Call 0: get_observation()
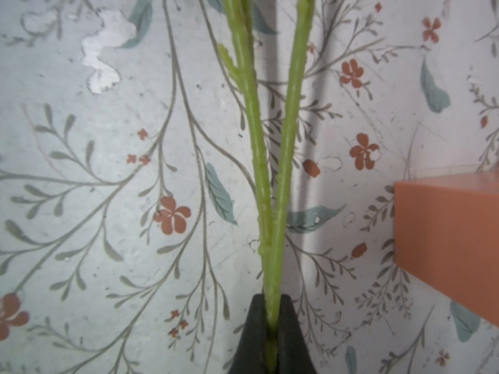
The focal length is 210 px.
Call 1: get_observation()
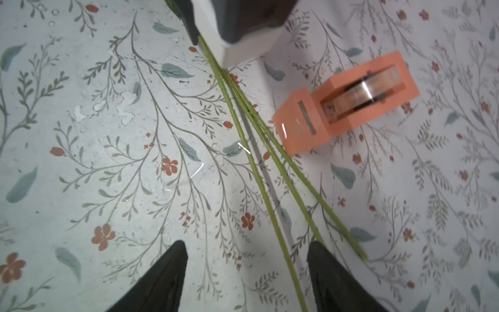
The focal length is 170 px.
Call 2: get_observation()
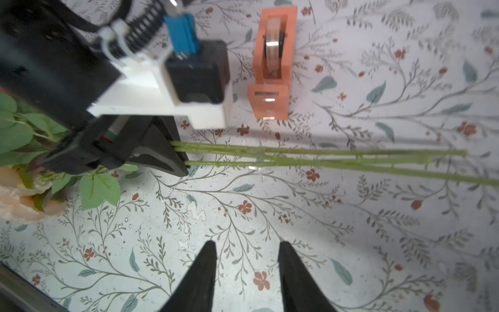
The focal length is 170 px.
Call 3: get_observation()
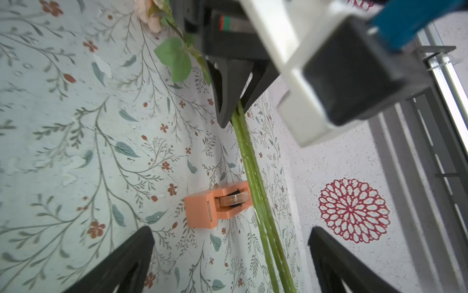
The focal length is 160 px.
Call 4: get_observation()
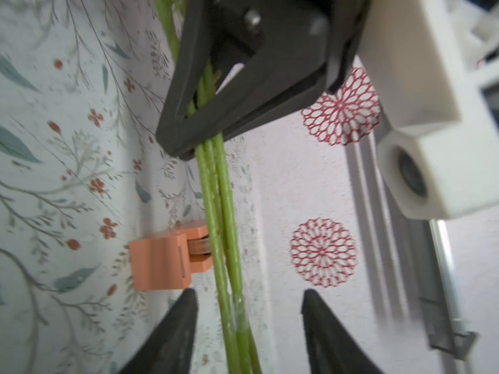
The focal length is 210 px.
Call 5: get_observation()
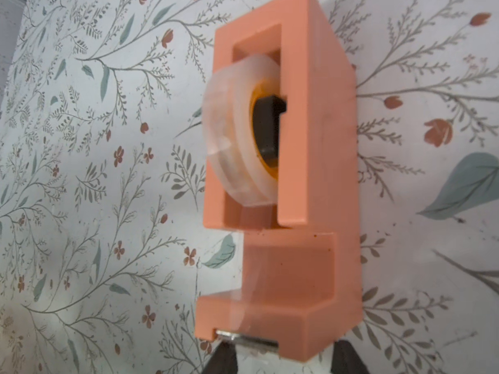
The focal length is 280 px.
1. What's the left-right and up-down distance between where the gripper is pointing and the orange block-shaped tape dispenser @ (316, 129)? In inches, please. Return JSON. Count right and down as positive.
{"right_in": 0.4, "down_in": -2.6}
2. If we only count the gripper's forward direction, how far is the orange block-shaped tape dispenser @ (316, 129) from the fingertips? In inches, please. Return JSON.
{"result_in": 1.1}
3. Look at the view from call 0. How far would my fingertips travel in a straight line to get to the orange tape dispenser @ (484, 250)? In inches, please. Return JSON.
{"result_in": 3.2}
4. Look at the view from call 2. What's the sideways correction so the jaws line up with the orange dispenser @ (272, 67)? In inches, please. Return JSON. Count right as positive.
{"right_in": 1.1}
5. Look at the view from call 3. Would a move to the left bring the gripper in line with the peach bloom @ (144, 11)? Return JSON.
{"result": true}
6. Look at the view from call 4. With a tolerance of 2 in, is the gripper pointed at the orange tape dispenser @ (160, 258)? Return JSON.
{"result": false}
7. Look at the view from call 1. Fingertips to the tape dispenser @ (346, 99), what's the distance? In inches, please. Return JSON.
{"result_in": 5.1}
